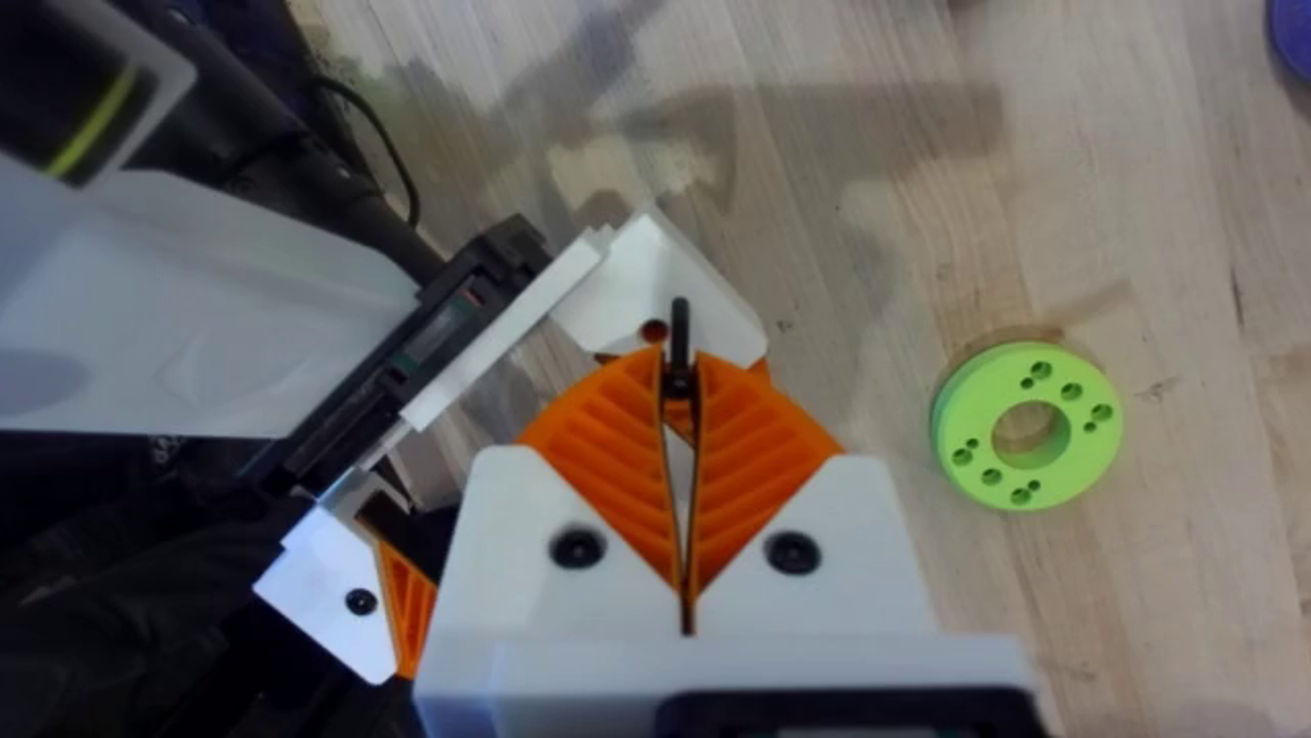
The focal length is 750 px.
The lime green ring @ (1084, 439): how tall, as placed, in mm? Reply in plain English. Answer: The lime green ring @ (1084, 439) rises 21 mm from the work surface.
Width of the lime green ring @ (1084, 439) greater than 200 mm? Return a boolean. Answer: False
